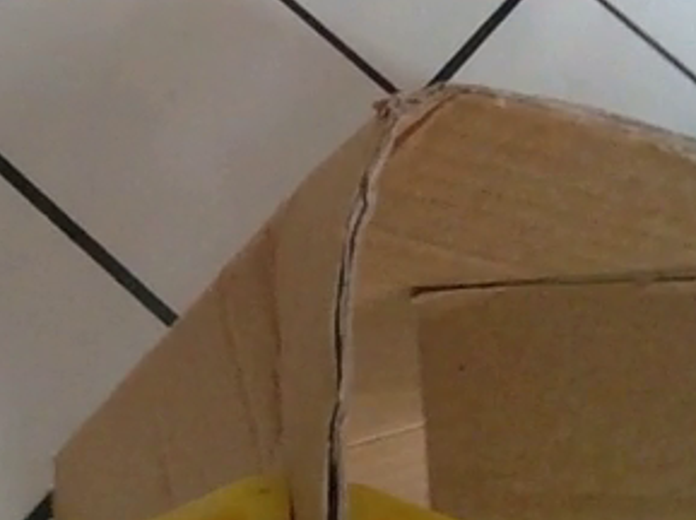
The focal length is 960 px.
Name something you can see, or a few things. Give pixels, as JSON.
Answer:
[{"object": "paper box", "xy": [661, 396]}]

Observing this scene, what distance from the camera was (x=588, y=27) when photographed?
1.058 ft

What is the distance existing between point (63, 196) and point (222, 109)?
0.050 meters

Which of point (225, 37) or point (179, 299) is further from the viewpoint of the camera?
point (225, 37)

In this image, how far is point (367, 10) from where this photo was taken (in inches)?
11.17

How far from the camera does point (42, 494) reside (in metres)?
0.190

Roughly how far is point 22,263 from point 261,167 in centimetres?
6.6

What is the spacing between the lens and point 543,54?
307mm

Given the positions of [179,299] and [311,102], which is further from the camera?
[311,102]

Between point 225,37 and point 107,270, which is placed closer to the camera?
point 107,270

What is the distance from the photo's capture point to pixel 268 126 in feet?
0.821

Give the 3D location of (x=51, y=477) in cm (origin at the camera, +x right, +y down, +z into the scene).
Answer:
(-6.0, 4.3, 19.2)

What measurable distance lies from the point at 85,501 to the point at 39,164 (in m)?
0.086

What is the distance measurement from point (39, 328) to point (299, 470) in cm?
13.6

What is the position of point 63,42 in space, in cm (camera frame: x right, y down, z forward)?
(-7.2, -5.6, 23.5)

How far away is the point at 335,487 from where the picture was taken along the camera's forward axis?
0.076 metres

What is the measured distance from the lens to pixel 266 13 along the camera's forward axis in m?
0.267

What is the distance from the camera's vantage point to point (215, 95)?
9.75 inches
